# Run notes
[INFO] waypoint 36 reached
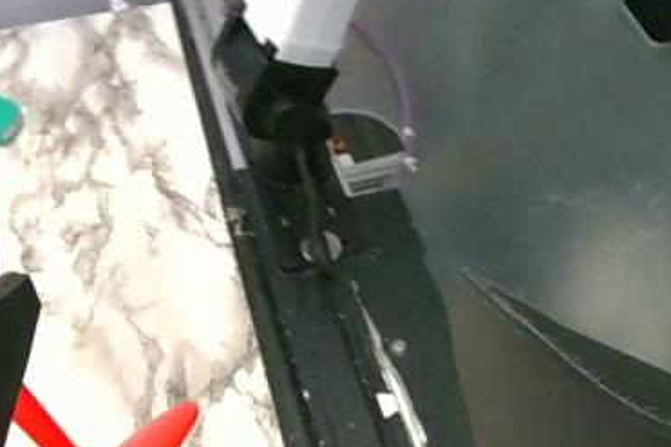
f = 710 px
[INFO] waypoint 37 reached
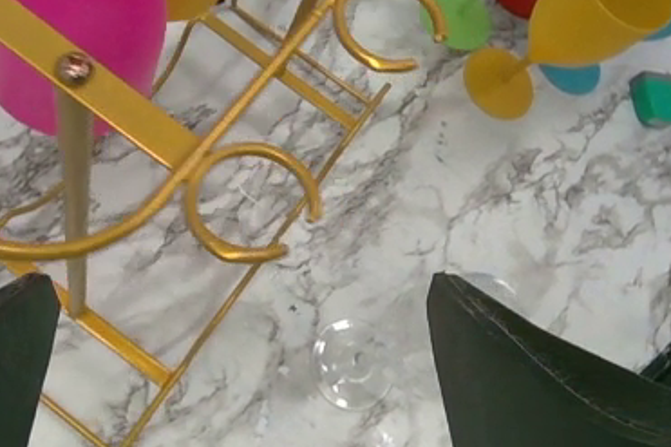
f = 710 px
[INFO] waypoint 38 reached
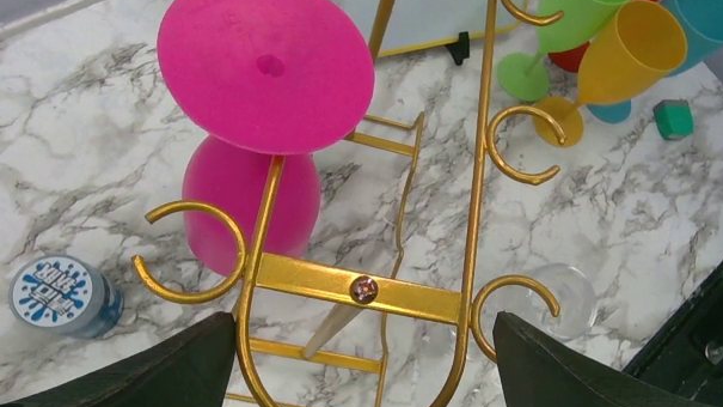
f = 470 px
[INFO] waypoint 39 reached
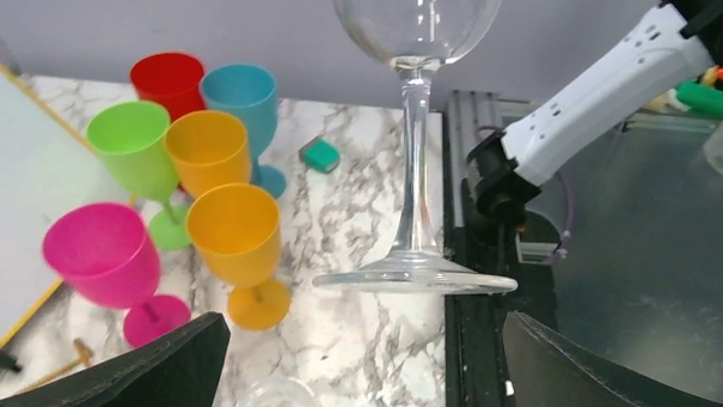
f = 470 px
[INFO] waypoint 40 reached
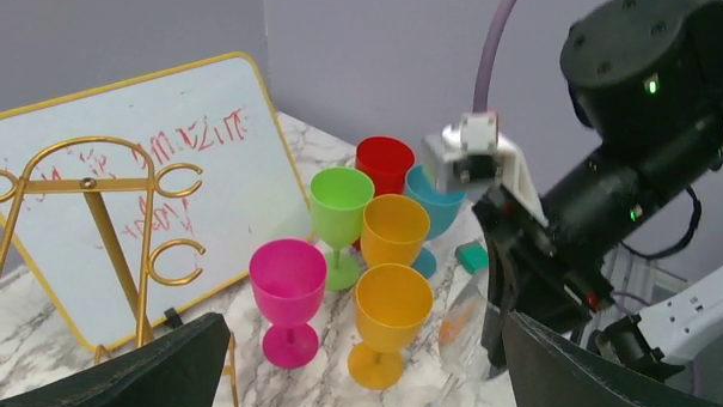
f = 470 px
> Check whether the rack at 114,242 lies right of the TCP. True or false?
False
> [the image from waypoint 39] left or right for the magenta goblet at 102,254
Confirmed: left.
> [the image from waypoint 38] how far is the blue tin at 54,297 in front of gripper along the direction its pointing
14.3cm from the fingertips.
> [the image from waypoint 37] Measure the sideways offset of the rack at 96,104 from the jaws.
About 3.9cm left, I think.
